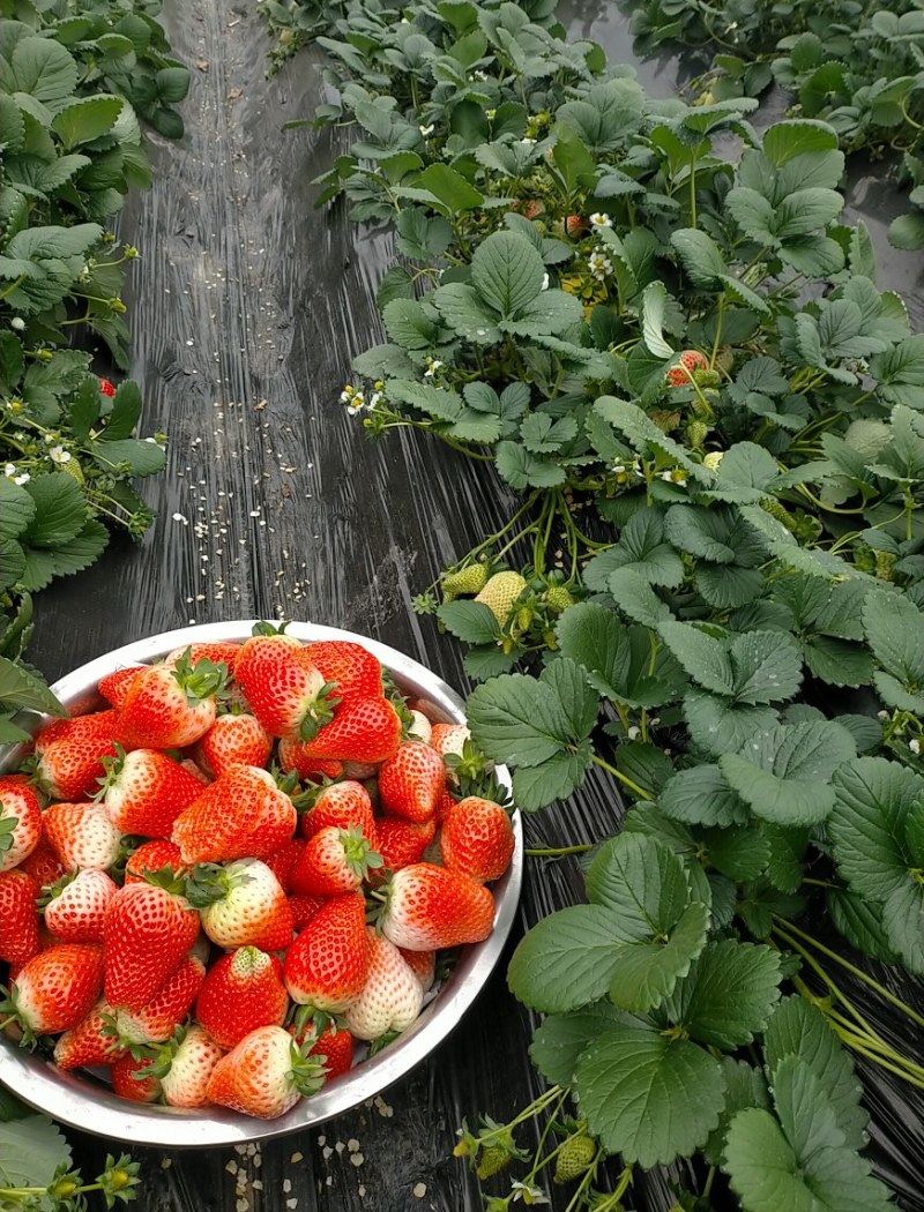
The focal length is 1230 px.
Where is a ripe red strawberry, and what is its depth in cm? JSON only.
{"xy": [146, 941], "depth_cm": 49.1}
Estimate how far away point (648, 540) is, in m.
0.66
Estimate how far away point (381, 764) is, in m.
0.58
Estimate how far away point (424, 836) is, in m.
0.57
